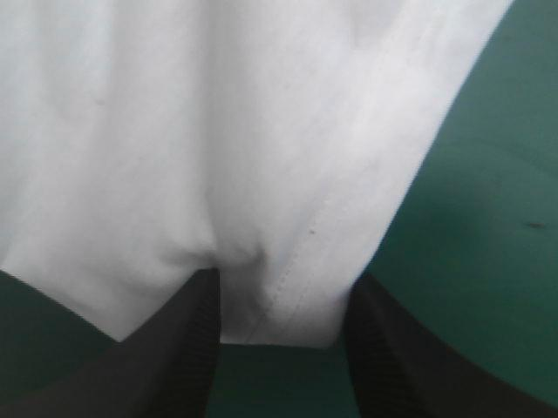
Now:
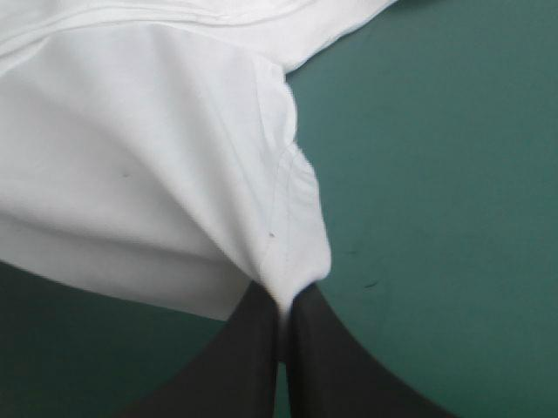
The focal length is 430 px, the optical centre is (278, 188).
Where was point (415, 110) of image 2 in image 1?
out of view
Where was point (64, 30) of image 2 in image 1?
out of view
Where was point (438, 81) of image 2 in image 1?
out of view
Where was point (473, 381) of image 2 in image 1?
out of view
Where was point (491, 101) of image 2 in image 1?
out of view
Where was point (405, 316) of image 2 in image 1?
out of view
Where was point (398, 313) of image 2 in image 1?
out of view
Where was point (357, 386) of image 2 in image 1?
on the gripper
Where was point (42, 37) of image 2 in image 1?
out of view
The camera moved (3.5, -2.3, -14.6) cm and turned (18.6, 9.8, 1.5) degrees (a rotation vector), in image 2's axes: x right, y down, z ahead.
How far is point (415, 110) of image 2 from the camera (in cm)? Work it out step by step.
Match in image 1: out of view, so can't triangulate
Depth ≈ 26.6 cm
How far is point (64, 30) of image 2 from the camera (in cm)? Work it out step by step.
Match in image 1: out of view, so can't triangulate
Depth ≈ 22.9 cm
